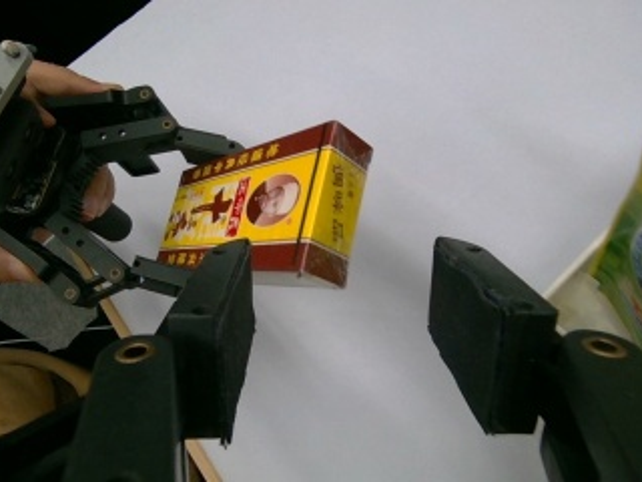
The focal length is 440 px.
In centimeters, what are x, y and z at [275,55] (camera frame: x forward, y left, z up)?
(42.0, 4.4, 18.0)

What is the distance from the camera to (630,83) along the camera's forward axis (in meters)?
0.315

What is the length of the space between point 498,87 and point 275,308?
0.240 m

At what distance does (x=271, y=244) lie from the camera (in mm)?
162

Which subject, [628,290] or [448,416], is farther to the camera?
[448,416]

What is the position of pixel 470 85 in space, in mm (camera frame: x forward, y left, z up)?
(349, -118, 123)

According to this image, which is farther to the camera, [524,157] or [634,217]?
[524,157]

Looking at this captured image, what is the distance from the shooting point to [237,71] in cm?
42.4

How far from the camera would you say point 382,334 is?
0.930 ft

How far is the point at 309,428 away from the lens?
26.9 cm

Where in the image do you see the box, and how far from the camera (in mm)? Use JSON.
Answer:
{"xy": [283, 201], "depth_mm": 166}

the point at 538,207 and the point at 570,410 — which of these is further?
the point at 538,207

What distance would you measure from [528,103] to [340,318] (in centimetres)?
21.3

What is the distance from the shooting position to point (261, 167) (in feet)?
0.608

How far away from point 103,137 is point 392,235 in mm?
193

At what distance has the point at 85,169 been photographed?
21.7 cm

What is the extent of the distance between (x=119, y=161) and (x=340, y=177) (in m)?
0.145

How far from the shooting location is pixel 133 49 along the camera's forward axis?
48.3cm
